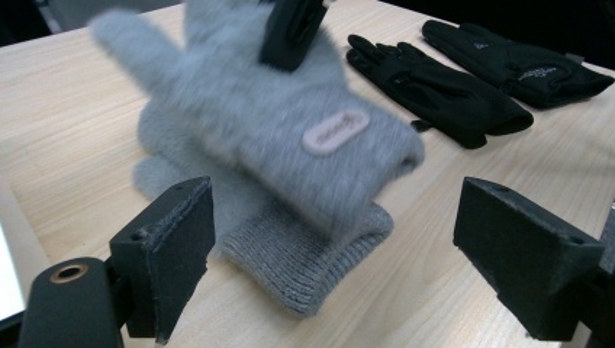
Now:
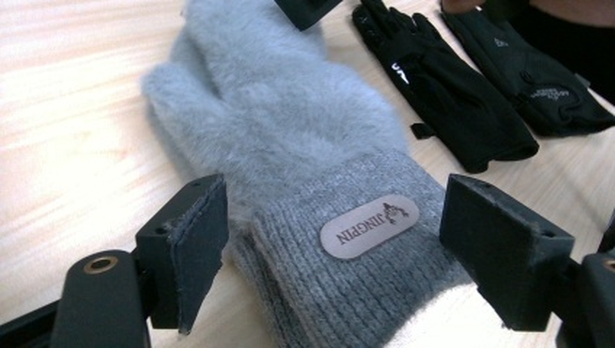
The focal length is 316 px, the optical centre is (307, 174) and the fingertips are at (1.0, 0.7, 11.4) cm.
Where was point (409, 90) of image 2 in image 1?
[402, 98]
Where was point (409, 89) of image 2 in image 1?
[402, 97]
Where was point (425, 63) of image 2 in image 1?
[414, 75]
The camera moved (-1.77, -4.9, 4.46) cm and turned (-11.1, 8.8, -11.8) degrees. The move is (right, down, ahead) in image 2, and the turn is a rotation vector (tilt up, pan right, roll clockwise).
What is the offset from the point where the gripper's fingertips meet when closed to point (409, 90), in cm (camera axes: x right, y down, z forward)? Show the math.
Match in image 1: (402, 98)
Lens distortion: small
With the camera's turn undone = (402, 98) rotated by (11.1, -8.8, 11.8) degrees = (375, 51)
Shift in y = 51 − 90 = -39 px
Pixels from centre = 51 − 174 = -123 px
Depth = (focal length × move down − pixels from centre × move ahead) / shift = (316 × (-4.9) − (-123) × 4.46) / (-39) = (-1548.4 − (-548.58)) / (-39) = -999.82 / (-39) = 25.6 cm
Right of the camera = (x − centre x) × depth / focal length = (409 − 307) × 25.6 / 316 = 8.3 cm
Down from the camera = (y − centre y) × depth / focal length = (90 − 174) × 25.6 / 316 = -6.8 cm
From the fingertips = (right, down, depth) − fingertips = (8.3, -6.8, 25.6) − (1.0, 0.7, 11.4) = (7.3, -7.5, 14.2) cm
Would closing now pinch that exact spot? no
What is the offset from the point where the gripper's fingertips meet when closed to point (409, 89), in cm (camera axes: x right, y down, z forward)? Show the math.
Match in image 1: (402, 97)
Lens distortion: small
With the camera's turn undone = (402, 97) rotated by (11.1, -8.8, 11.8) degrees = (376, 50)
Shift in y = 50 − 89 = -39 px
Pixels from centre = 50 − 174 = -124 px
Depth = (focal length × move down − pixels from centre × move ahead) / shift = (316 × (-4.9) − (-124) × 4.46) / (-39) = (-1548.4 − (-553.04)) / (-39) = -995.36 / (-39) = 25.5 cm
Right of the camera = (x − centre x) × depth / focal length = (409 − 307) × 25.5 / 316 = 8.2 cm
Down from the camera = (y − centre y) × depth / focal length = (89 − 174) × 25.5 / 316 = -6.9 cm
From the fingertips = (right, down, depth) − fingertips = (8.2, -6.9, 25.5) − (1.0, 0.7, 11.4) = (7.2, -7.6, 14.1) cm
Would closing now pinch that exact spot? no
